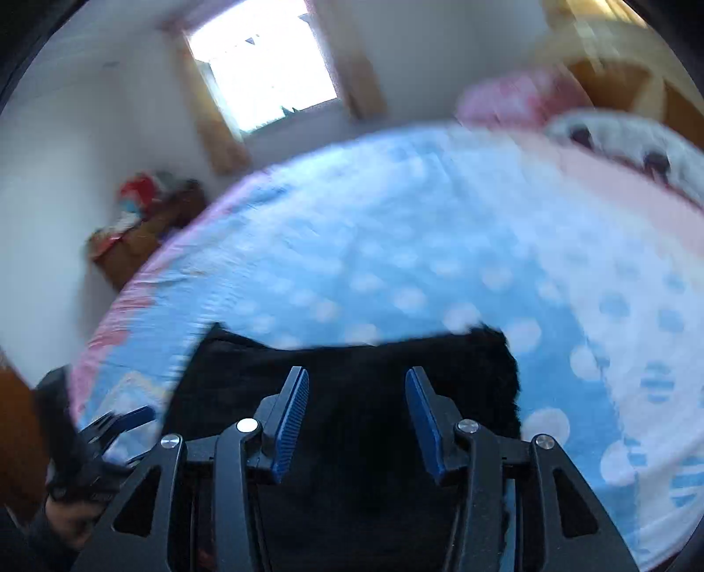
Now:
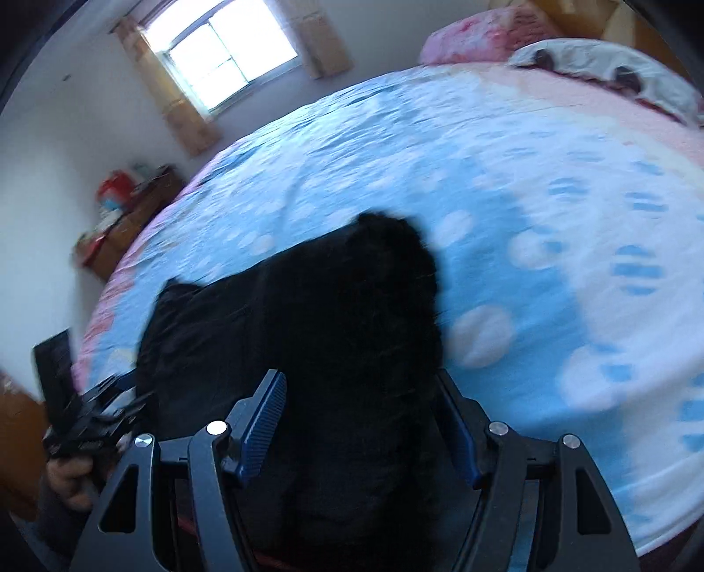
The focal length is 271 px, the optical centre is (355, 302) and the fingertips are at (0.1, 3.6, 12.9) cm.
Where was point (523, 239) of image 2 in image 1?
[581, 353]
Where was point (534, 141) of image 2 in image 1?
[583, 243]
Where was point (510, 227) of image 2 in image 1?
[570, 340]
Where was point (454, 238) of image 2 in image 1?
[523, 342]
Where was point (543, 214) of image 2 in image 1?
[596, 330]
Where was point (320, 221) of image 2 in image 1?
[383, 297]
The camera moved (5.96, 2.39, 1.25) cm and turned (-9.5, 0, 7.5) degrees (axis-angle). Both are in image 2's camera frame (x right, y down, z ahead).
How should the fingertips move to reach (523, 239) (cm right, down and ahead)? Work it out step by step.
In image 1: (581, 353)
Lens distortion: too large to triangulate
Depth ≈ 11.4 cm
Right of the camera ≈ 8.4 cm
Down from the camera ≈ -3.2 cm
From the fingertips = (right, down, depth) − fingertips = (8.4, -3.2, 11.4) − (0.1, 3.6, 12.9) = (8.3, -6.8, -1.5) cm
Would closing now pinch that exact spot? no
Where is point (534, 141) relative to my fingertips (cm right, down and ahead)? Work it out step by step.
In image 1: (583, 243)
Lens distortion: too large to triangulate
Depth ≈ 16.9 cm
Right of the camera ≈ 16.1 cm
Down from the camera ≈ -14.5 cm
From the fingertips = (right, down, depth) − fingertips = (16.1, -14.5, 16.9) − (0.1, 3.6, 12.9) = (16.0, -18.1, 4.0) cm
Would closing now pinch that exact spot? no
